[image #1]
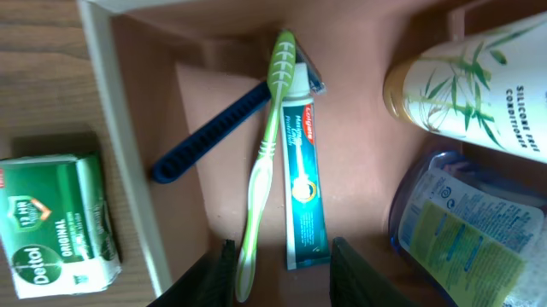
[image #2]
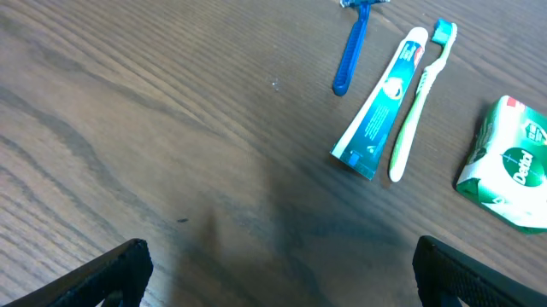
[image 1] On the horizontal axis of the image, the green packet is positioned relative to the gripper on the left.
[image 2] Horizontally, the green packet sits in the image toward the right.
